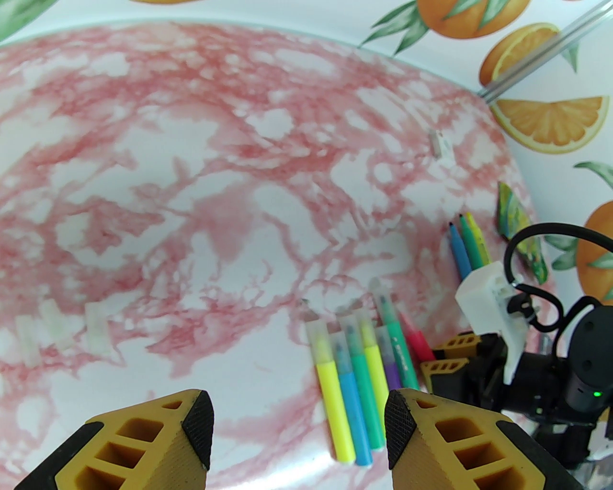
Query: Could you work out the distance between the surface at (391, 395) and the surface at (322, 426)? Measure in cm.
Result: ~18.3 cm
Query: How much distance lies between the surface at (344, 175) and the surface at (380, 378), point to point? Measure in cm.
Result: ~20.0 cm
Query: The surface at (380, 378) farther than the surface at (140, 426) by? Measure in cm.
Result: ~19.0 cm
